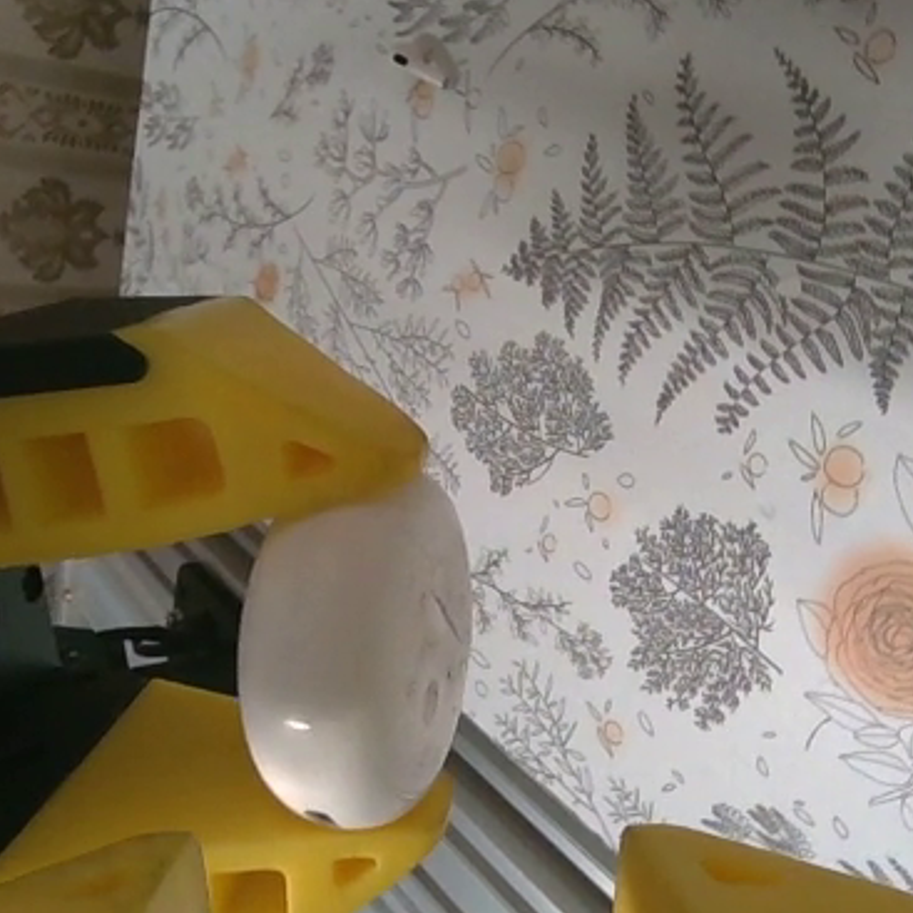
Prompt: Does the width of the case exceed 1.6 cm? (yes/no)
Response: Yes

